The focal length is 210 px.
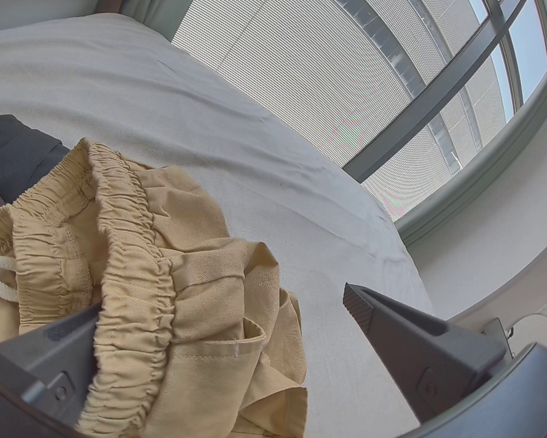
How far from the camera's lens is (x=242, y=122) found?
57.0 cm

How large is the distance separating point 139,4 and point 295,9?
2.304 feet

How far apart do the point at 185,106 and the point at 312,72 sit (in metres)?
0.847

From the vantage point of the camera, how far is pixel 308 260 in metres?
0.398

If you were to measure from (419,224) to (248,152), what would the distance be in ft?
5.886

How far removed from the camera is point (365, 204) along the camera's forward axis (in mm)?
1081

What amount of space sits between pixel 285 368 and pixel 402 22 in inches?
58.25

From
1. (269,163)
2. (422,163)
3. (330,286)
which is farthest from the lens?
(422,163)

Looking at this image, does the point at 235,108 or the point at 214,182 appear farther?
the point at 235,108

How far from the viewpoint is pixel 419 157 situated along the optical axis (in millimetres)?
1327

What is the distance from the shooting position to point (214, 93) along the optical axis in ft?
1.847

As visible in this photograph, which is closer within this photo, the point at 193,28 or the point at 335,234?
the point at 335,234

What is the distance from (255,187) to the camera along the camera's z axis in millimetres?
411

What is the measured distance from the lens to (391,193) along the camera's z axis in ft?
5.067

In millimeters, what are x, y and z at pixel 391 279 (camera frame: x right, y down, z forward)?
(412, 216, 691)

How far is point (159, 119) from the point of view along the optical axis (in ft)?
1.007

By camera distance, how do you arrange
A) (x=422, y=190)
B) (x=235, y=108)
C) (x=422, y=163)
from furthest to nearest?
1. (x=422, y=190)
2. (x=422, y=163)
3. (x=235, y=108)

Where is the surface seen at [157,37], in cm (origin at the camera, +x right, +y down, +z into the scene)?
(-43.4, -69.6, 54.1)

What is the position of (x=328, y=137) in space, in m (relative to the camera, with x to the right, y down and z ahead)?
(0.358, -0.503, 1.251)

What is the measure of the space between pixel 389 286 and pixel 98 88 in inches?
35.05

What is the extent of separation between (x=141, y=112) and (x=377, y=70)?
4.088 ft

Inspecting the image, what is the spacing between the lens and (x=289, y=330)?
0.717 ft
